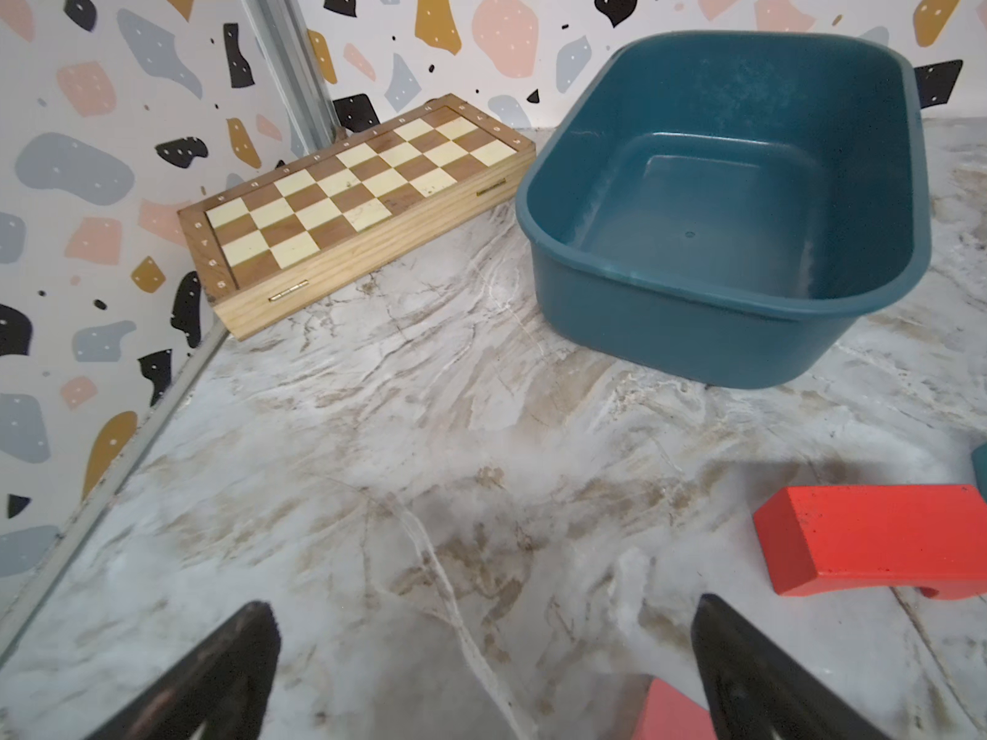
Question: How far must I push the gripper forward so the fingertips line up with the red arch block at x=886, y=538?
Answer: 3.4 cm

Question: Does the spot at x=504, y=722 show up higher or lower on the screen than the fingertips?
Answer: Lower

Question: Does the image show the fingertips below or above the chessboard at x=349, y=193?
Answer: Below

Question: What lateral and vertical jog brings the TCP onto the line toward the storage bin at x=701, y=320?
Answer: Right by 8.9 cm / up by 3.1 cm

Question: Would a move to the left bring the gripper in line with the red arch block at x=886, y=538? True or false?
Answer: False

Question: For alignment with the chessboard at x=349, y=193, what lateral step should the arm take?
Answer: Left by 9.5 cm

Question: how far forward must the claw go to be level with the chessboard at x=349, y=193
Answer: 24.9 cm

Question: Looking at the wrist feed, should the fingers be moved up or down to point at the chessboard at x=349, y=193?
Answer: Up

